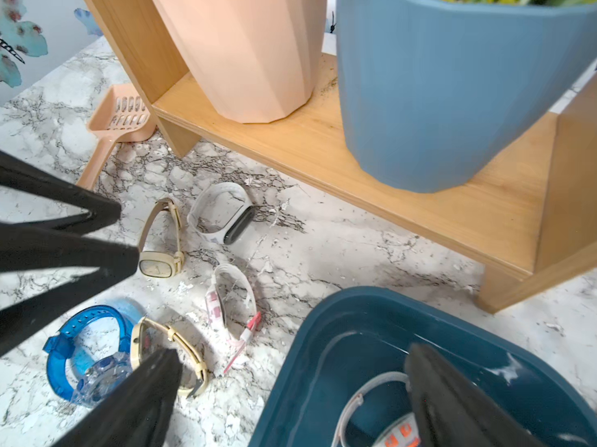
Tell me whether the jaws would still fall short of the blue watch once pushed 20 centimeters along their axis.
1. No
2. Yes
1
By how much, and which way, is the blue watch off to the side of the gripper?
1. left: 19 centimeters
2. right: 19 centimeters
1
